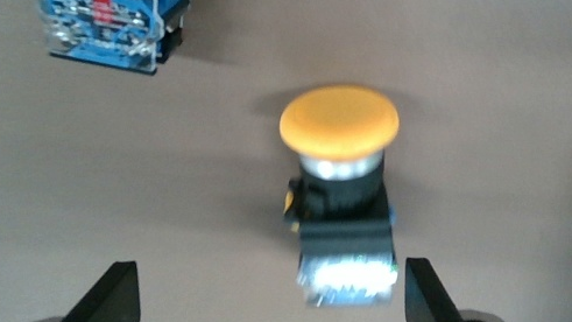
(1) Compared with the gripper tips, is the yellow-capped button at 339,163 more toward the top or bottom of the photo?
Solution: Top.
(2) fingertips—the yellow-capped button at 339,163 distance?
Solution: About 2.0 in.
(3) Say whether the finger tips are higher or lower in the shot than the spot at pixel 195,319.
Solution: Higher.
